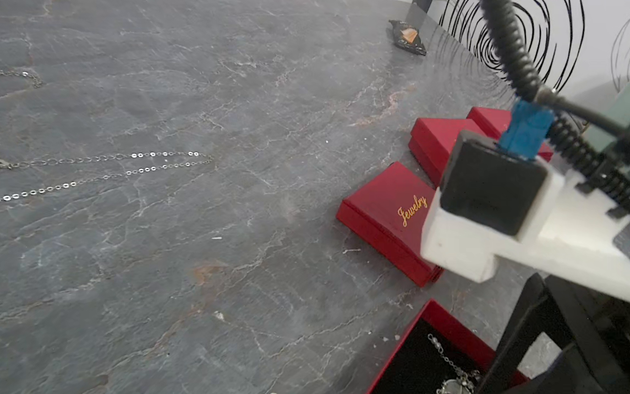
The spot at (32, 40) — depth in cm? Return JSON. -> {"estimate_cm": 33.9}
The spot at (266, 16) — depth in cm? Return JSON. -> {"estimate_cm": 50.4}
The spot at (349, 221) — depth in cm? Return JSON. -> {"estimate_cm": 28.7}
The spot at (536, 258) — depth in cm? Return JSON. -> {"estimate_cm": 11.6}
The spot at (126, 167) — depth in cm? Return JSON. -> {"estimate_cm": 27.7}
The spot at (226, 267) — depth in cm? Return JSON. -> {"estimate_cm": 24.1}
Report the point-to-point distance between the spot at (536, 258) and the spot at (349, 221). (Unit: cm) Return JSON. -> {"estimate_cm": 17.7}
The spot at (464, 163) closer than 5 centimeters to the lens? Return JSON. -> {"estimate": false}
